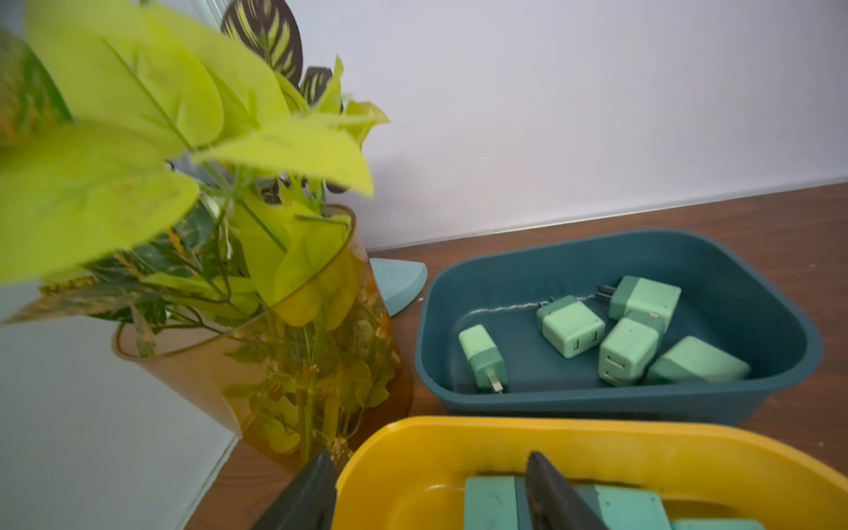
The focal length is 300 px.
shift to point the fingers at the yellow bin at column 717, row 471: Right: 157 mm, down: 66 mm
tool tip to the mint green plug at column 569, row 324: 215 mm
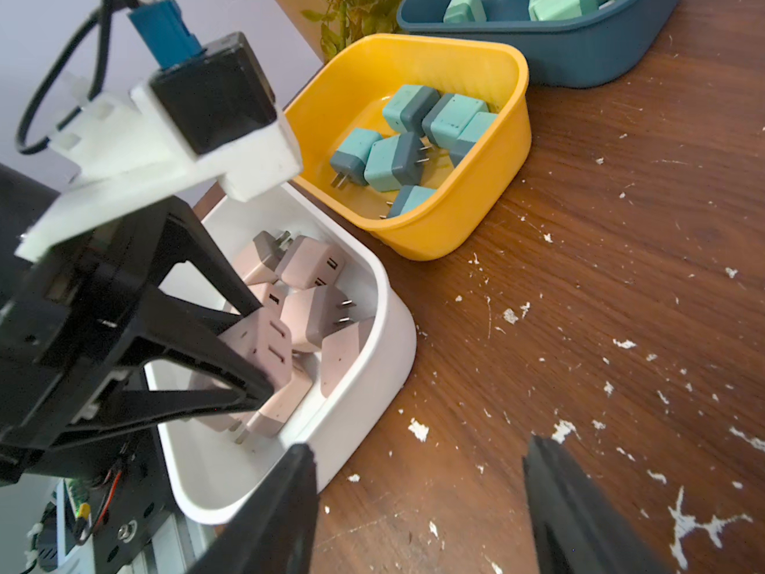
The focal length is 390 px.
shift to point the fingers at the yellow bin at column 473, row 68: Right: 51 mm, up: 63 mm
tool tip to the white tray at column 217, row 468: 209 mm
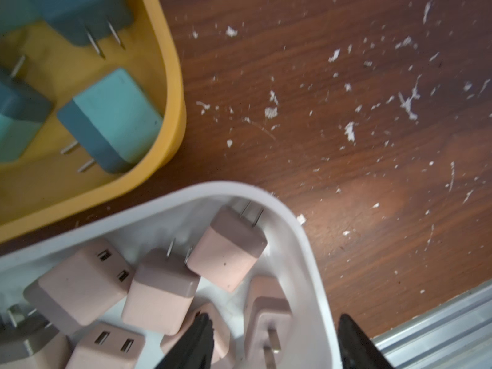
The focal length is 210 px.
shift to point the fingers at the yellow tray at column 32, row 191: Left: 159 mm, up: 31 mm
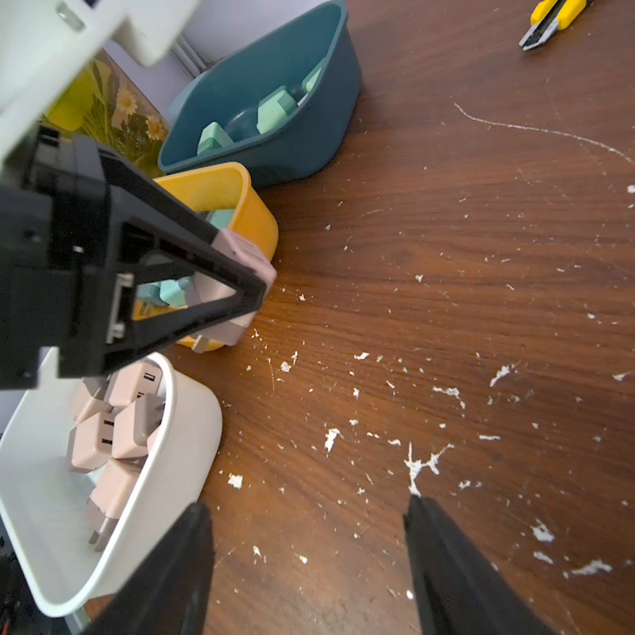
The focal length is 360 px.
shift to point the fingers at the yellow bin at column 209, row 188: Left: 94 mm, up: 37 mm
